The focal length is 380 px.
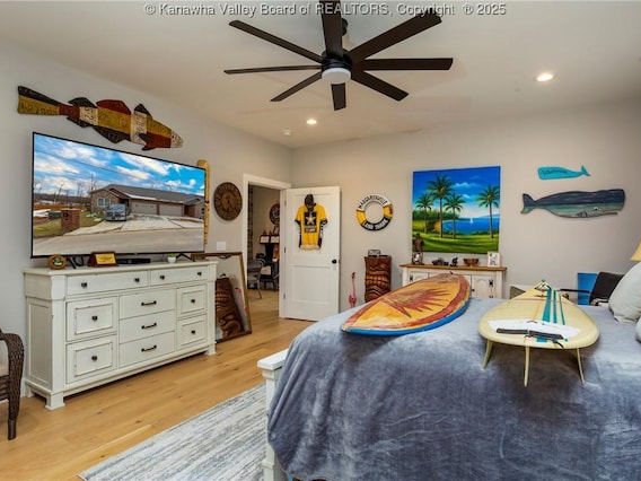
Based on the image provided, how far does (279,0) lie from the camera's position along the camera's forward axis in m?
2.25

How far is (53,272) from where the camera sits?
8.68ft

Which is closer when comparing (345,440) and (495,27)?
(345,440)

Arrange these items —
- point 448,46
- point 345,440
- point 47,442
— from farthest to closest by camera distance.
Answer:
point 448,46 → point 47,442 → point 345,440

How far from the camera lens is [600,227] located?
12.7 feet

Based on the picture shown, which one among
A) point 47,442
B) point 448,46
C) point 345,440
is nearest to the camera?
point 345,440

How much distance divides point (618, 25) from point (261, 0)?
2323 mm

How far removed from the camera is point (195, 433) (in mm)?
2287

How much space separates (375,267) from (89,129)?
3.43 meters

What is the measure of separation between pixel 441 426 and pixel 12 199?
129 inches

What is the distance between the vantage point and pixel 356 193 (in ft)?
17.5

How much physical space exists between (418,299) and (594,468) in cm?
94

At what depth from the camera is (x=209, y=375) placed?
10.8ft

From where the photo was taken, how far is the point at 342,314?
200 cm

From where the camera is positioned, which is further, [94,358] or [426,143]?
[426,143]

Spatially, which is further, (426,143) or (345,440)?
(426,143)

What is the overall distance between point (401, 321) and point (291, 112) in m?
3.19

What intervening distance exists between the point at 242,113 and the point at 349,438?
11.9ft

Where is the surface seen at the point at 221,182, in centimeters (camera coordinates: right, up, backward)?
(-120, 71, -457)

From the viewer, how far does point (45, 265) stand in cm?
305

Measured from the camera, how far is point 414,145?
491 cm

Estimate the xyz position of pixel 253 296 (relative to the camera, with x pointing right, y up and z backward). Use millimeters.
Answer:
(-1382, -1152, -7752)

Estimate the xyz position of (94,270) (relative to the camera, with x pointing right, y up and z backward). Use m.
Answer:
(-1.71, -0.23, -2.86)
